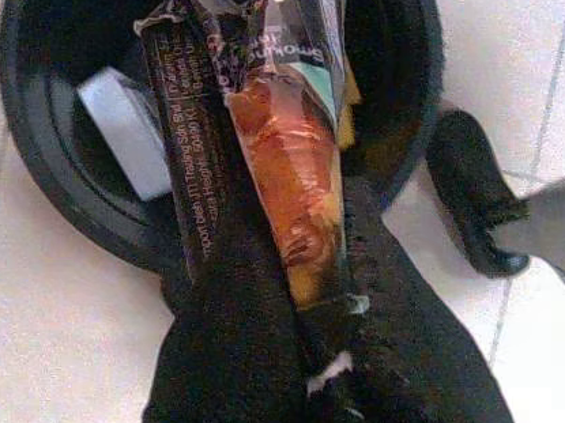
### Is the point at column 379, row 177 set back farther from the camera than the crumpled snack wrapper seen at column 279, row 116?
Yes

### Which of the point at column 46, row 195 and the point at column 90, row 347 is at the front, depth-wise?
point at column 46, row 195

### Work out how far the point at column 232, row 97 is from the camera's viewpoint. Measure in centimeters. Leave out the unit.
7.6

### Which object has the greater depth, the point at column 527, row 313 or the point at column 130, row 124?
point at column 527, row 313

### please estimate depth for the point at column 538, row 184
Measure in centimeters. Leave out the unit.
62.3

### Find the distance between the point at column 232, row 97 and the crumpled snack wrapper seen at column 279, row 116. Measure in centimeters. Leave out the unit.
0.9

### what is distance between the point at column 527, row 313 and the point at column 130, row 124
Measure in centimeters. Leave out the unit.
48.9

